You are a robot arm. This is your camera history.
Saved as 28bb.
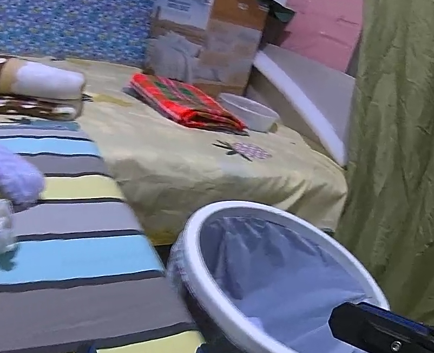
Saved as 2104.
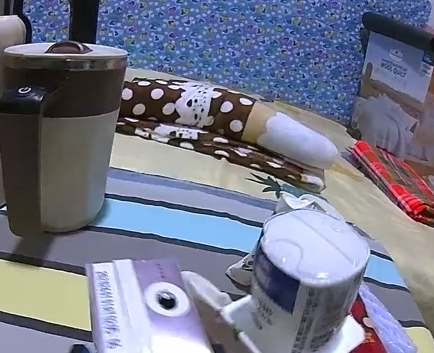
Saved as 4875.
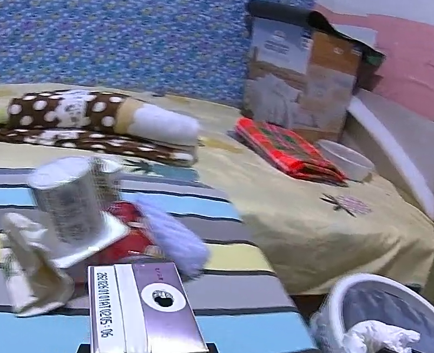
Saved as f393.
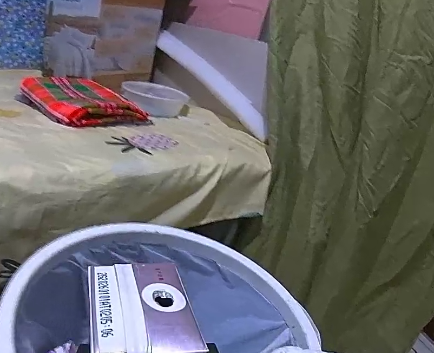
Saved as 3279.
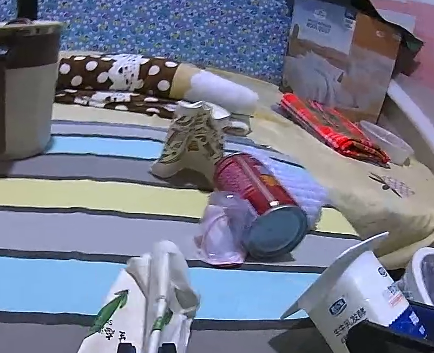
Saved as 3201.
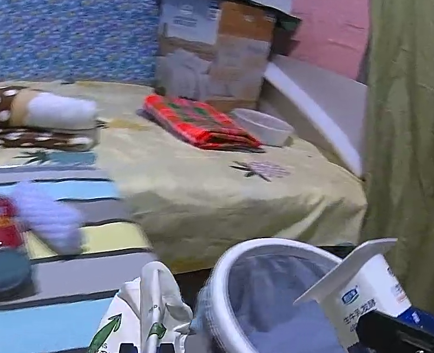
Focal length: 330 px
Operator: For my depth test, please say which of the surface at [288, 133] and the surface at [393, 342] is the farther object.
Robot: surface at [288, 133]
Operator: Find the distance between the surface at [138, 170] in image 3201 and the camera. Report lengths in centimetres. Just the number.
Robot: 65.6
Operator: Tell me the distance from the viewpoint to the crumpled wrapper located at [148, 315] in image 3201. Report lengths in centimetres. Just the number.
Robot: 11.6
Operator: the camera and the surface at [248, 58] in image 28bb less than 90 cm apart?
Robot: nope
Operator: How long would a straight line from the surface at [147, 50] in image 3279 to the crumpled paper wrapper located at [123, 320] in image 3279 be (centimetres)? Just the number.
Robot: 137.0
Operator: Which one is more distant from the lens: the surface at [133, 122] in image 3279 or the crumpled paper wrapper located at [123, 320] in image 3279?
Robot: surface at [133, 122] in image 3279
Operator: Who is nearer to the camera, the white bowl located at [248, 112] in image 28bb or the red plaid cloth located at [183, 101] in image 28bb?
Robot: red plaid cloth
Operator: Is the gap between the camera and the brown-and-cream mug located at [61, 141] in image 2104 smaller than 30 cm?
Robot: yep
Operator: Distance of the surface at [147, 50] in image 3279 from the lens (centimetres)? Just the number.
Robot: 132.5
